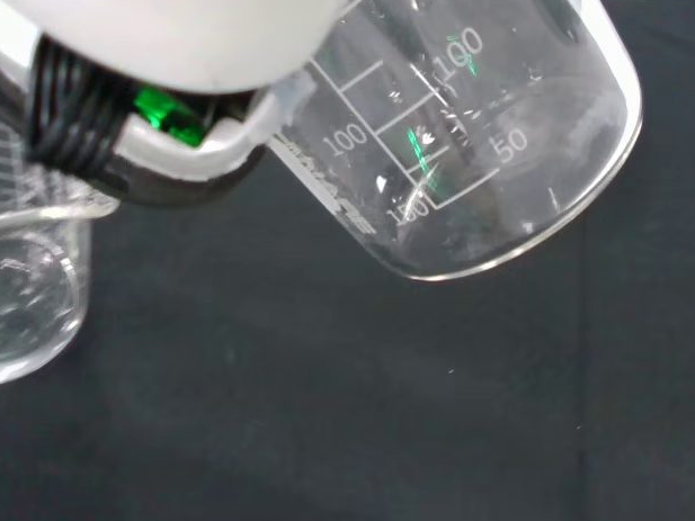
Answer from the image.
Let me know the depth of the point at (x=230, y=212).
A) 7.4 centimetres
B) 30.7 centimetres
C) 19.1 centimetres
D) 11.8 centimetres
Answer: B)
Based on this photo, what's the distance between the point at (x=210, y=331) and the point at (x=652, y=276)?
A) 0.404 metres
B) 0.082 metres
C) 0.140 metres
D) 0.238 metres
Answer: D)
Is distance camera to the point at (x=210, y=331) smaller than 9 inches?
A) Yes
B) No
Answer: B)
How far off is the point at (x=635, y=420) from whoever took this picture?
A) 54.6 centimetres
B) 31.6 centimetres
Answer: B)
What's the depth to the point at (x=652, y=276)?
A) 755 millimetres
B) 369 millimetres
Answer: B)
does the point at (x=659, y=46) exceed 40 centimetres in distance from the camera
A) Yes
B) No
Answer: A)
